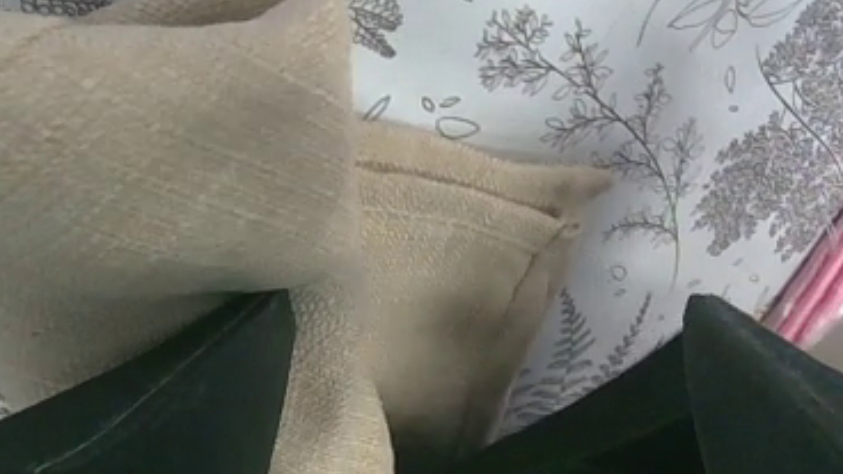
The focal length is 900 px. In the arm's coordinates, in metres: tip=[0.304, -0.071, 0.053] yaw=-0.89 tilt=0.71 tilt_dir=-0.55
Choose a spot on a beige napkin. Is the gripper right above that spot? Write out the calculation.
Beige napkin: at (120, 170)
Going straight down, the gripper lands at: (367, 208)
Offset right in the picture ≈ -0.046 m
Offset up in the picture ≈ 0.044 m
Picture right, in the arm's axes = (cos(yaw), sin(yaw)) = (cos(-0.89), sin(-0.89)) = (0.629, -0.777)
Picture up, in the arm's axes = (-sin(yaw), cos(yaw)) = (0.777, 0.629)
Move = offset right × picture right + offset up × picture up = -0.046 × (0.629, -0.777) + 0.044 × (0.777, 0.629) = (0.005, 0.063) m
Target = tip + move = (0.304, -0.071) + (0.005, 0.063) = (0.309, -0.008) m
Length of the move = √(0.005² + 0.063²) = 0.063 m
Lined up (within 0.02 m)? 0.063 ≥ 0.02, so no
